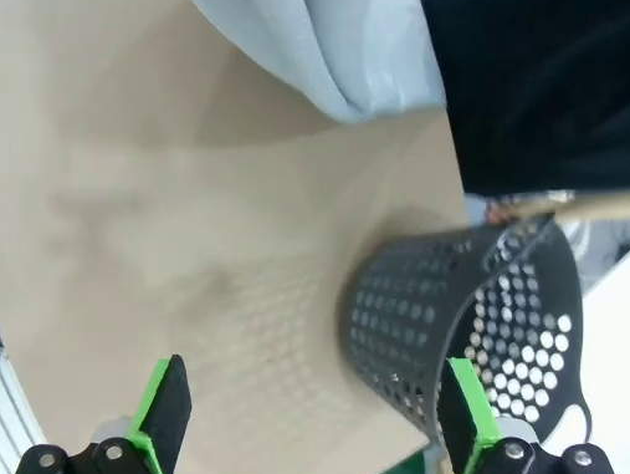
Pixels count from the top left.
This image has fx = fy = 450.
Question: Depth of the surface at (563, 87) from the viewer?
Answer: Close to 45.8 centimetres.

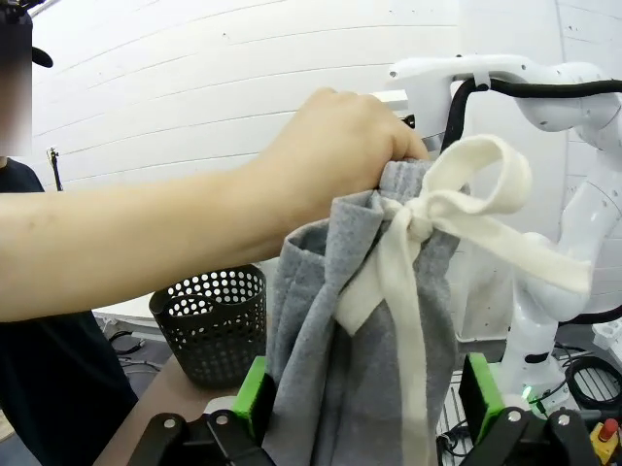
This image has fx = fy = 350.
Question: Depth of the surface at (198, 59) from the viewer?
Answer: Close to 169.1 centimetres.

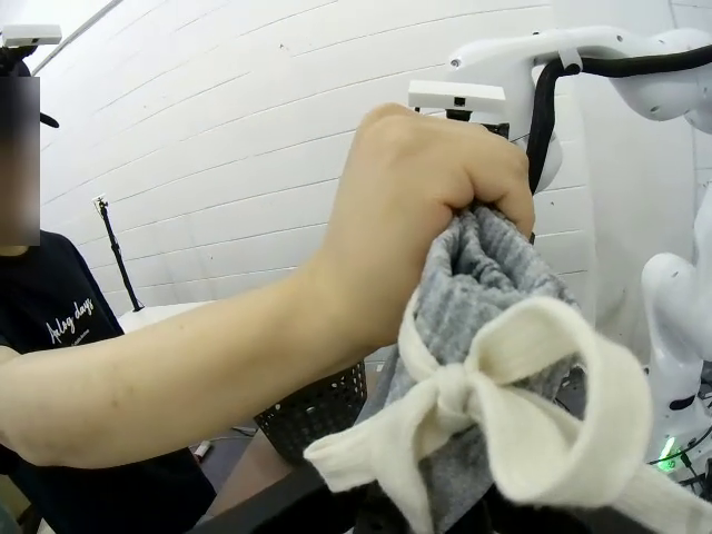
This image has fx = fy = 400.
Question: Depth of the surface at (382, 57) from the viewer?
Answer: Close to 157.8 centimetres.

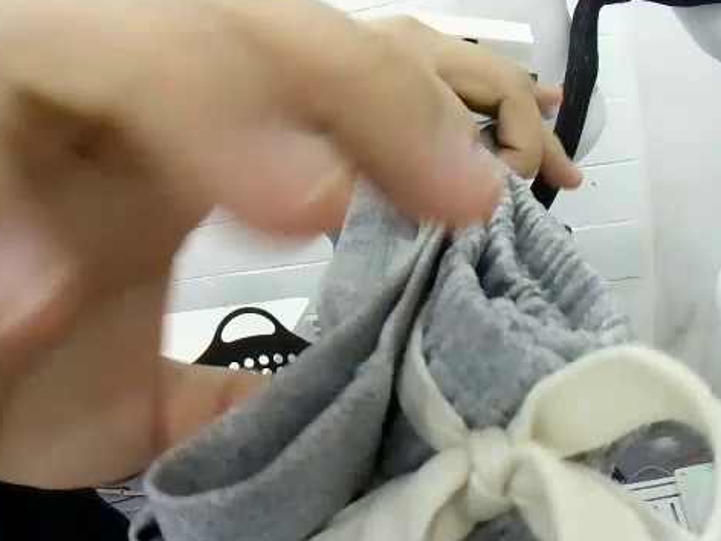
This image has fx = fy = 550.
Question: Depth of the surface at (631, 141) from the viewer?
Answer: Close to 154.7 centimetres.

